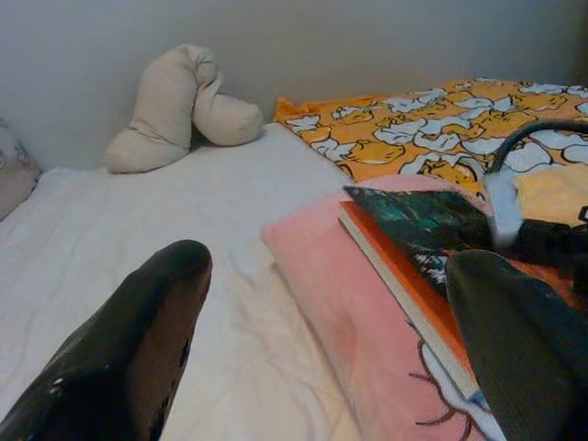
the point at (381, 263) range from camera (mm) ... 295
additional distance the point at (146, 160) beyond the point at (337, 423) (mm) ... 711
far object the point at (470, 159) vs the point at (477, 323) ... point at (470, 159)
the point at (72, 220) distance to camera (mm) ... 816
